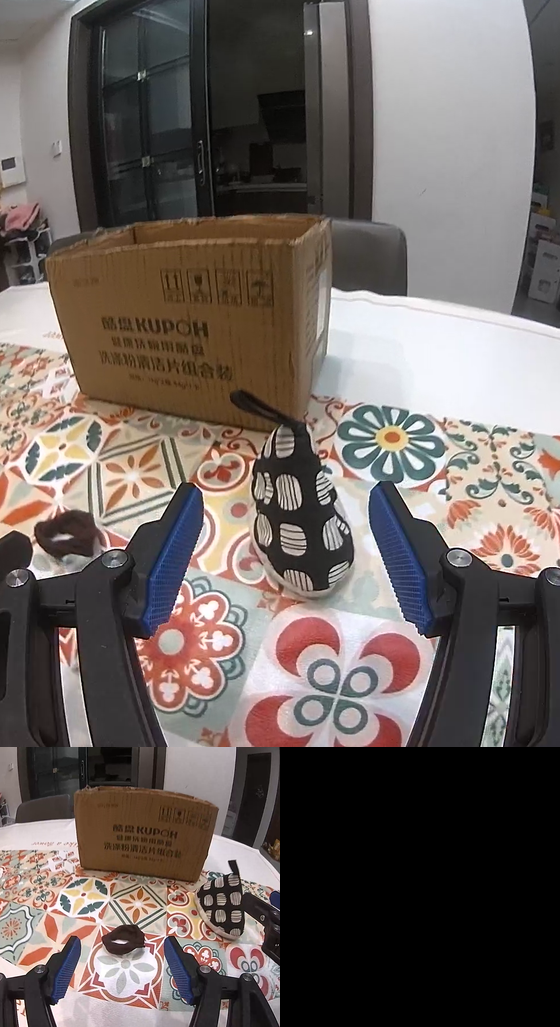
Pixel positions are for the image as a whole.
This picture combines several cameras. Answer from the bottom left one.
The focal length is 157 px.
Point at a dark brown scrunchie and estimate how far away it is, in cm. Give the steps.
Pixel: (137, 937)
Edges: (105, 946), (143, 932)
Apparent span = sqrt((143 - 105)^2 + (946 - 932)^2) = 40 px
Real span: about 4.9 cm
Distance = focal length * real span / apparent span = 157 * 4.9 / 40 = 19.2 cm
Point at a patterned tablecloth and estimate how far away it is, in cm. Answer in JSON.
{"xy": [83, 898], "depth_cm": 25.0}
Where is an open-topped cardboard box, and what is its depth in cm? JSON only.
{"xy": [144, 834], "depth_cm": 23.5}
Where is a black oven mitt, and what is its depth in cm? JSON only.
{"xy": [222, 903], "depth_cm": 18.8}
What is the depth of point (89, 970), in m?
0.166
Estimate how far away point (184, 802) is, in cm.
18.5
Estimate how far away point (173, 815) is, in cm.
20.3
